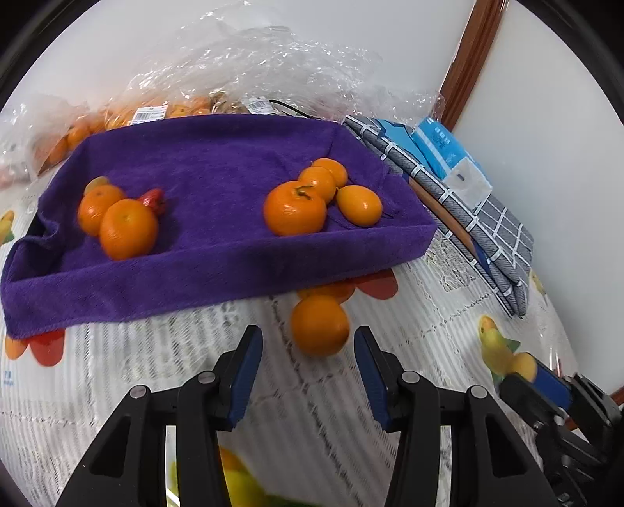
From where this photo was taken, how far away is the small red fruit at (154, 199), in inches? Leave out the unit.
5.4

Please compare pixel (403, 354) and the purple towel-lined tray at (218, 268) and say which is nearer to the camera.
purple towel-lined tray at (218, 268)

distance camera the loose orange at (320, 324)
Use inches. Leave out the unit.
4.5

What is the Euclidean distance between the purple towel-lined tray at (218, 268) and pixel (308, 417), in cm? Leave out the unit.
8.9

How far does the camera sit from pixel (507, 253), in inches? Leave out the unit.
9.4

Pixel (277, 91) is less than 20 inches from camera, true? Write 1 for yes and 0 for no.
1

